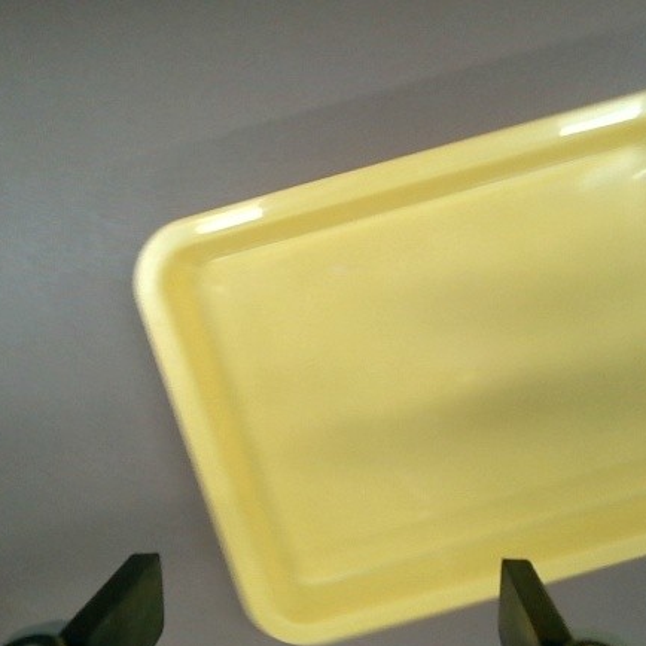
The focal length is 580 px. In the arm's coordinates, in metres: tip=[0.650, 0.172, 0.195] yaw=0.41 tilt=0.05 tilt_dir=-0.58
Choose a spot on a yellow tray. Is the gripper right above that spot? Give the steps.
Yellow tray: at (445, 360)
Going straight down, the gripper lands at: (345, 407)
Gap right in the image ~ 0.063 m
Gap up in the image ~ 0.028 m
Image right, in the arm's axes = (cos(yaw), sin(yaw)) = (cos(0.41), sin(0.41)) = (0.917, 0.399)
Image up, in the arm's axes = (-sin(yaw), cos(yaw)) = (-0.399, 0.917)
Move = gap right * image right + gap up * image up = 0.063 * (0.917, 0.399) + 0.028 * (-0.399, 0.917) = (0.047, 0.051) m
Goal = tip + move = (0.650, 0.172) + (0.047, 0.051) = (0.697, 0.223) m
Length of the move = sqrt(0.047**2 + 0.051**2) = 0.069 m
Lined up (within 0.02 m)? 0.069 >= 0.02, so no
